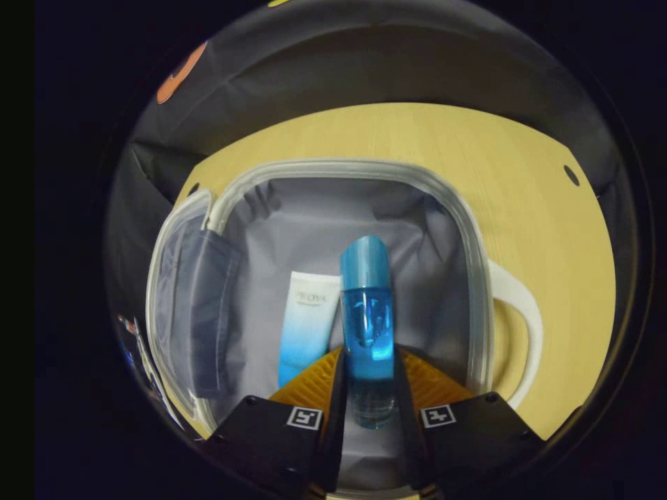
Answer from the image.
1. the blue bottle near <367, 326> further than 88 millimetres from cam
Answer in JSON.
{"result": true}
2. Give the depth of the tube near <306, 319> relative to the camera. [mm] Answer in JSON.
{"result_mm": 185}
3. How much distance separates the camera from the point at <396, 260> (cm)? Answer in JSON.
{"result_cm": 18.2}
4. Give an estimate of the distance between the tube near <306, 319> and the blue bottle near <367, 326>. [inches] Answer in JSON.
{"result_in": 2.6}
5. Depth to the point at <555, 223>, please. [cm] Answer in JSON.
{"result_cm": 15.3}
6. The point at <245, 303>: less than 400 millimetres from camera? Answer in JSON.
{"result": true}
